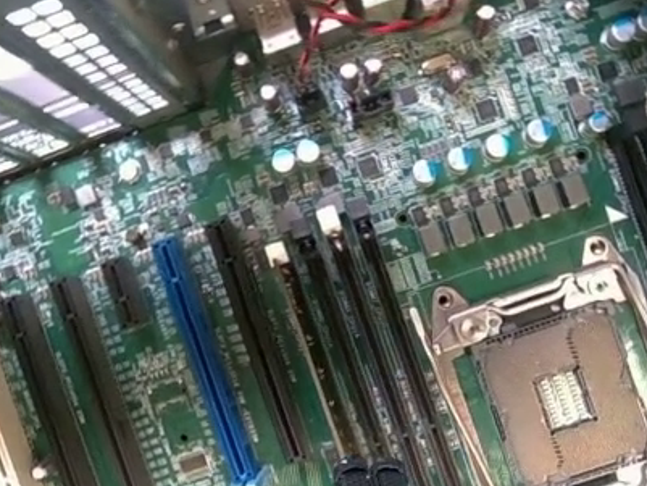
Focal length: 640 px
Point (28, 121) and point (268, 288): which is further from the camera?
Options: point (28, 121) | point (268, 288)

point (268, 288)

Please report the distance between the lens and point (562, 406).
Options: 13.2 inches | 8.7 inches | 20.2 inches | 5.7 inches

8.7 inches

For the log: distance between point (562, 406) and point (268, 288)?
Options: 2.2 inches | 4.4 inches

4.4 inches

Taking depth into account, what's the distance between the bare CPU socket seen at (562, 396) and point (146, 318)?
Options: 6.0 inches | 9.5 inches

6.0 inches

What's the distance to point (567, 451) from the camera position?
Options: 16.0 inches | 4.6 inches | 8.6 inches

8.6 inches

17 inches — is the bare CPU socket seen at (562, 396) closer than that to the camera?
Options: No | Yes

Yes

